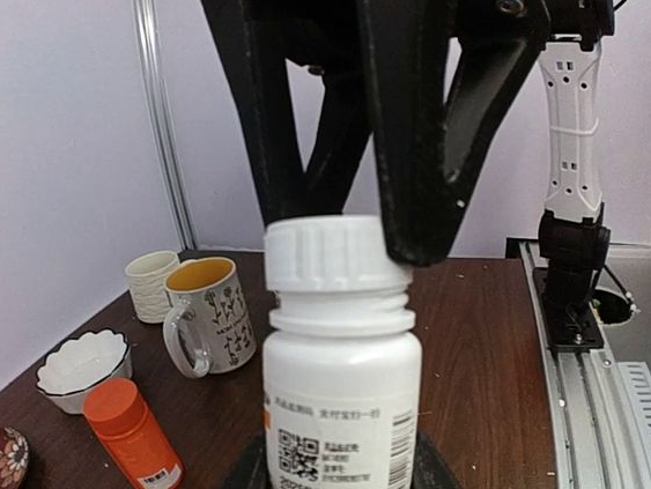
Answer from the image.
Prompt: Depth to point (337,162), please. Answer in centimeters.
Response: About 10.4 centimeters.

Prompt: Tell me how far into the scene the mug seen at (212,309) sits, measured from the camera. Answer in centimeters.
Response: That's 40.2 centimeters.

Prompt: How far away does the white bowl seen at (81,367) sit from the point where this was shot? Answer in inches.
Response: Around 17.7 inches.

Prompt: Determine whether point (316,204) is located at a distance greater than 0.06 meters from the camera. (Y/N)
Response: Y

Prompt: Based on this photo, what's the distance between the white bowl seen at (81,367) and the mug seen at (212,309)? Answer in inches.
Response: Just about 9.6 inches.

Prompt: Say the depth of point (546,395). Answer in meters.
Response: 0.329 meters from the camera.

